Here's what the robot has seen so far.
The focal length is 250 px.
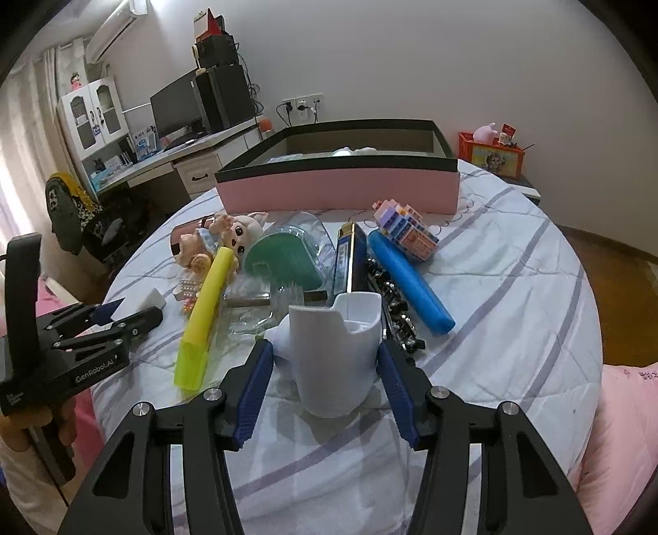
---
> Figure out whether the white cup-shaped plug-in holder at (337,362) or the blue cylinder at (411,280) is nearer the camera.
the white cup-shaped plug-in holder
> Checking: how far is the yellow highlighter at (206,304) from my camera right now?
14.6 cm
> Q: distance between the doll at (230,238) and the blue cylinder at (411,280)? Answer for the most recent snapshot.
13.9 cm
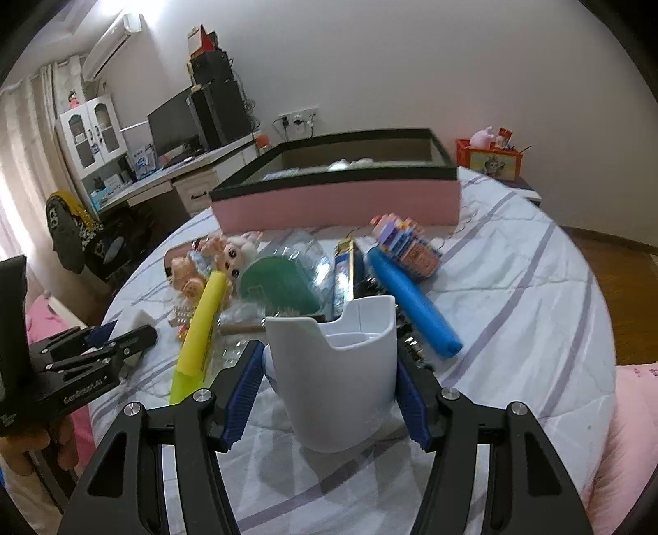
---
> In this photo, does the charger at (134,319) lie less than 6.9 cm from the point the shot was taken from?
no
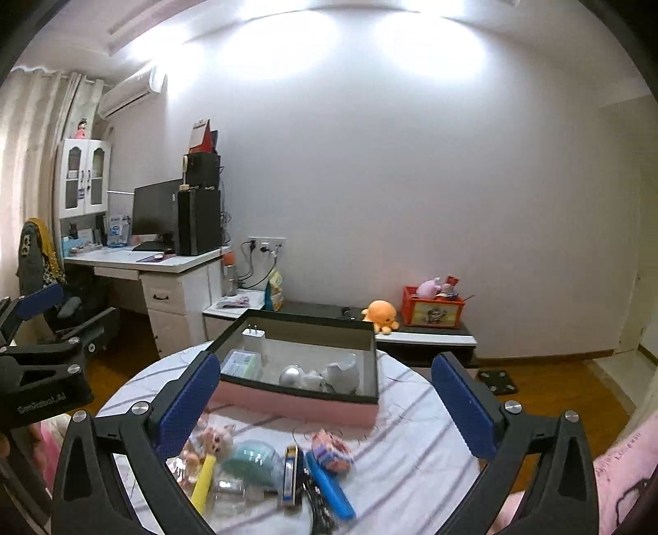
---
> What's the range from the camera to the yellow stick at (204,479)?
17.3 cm
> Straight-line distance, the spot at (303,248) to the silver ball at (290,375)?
117.6 cm
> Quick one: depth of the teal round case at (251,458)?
20.4 cm
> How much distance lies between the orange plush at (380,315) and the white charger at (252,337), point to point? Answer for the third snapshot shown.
86.7 cm
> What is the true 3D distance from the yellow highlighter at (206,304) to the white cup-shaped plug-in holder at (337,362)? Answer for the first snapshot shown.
9.5 cm
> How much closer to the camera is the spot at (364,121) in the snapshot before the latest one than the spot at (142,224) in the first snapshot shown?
36.0 cm
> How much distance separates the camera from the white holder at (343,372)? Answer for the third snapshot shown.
35.9 cm
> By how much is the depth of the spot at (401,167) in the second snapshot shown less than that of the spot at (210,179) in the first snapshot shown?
87.2 cm
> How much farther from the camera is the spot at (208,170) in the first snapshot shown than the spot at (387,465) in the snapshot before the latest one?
94.0 cm
